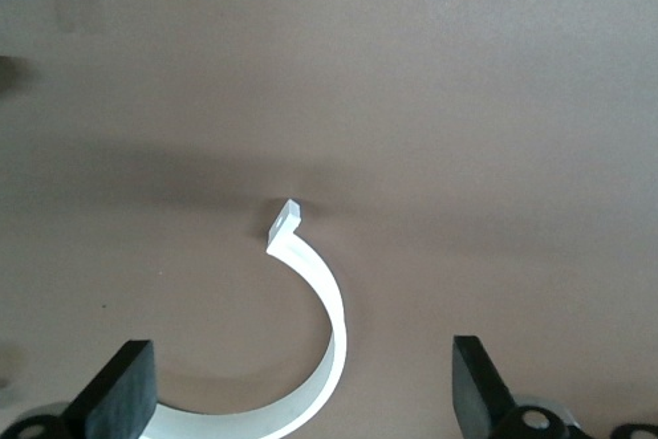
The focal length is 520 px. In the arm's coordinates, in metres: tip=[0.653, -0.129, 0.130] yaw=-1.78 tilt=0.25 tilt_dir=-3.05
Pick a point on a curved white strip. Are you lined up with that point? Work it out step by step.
Curved white strip: pixel (179, 431)
Going straight down, the gripper lands at: (301, 183)
Offset right in the picture ≈ -0.085 m
Offset up in the picture ≈ -0.162 m
Picture right, in the arm's axes = (cos(yaw), sin(yaw)) = (cos(-1.78), sin(-1.78)) = (-0.208, -0.978)
Picture up, in the arm's axes = (-sin(yaw), cos(yaw)) = (0.978, -0.208)
Move = offset right · picture right + offset up · picture up = -0.085 · (-0.208, -0.978) + (-0.162) · (0.978, -0.208) = (-0.141, 0.117) m
New position = tip + move = (0.653, -0.129) + (-0.141, 0.117) = (0.512, -0.012) m
Distance to move = √((-0.141)² + 0.117²) = 0.183 m
Lined up (within 0.02 m)? 0.183 ≥ 0.02, so no
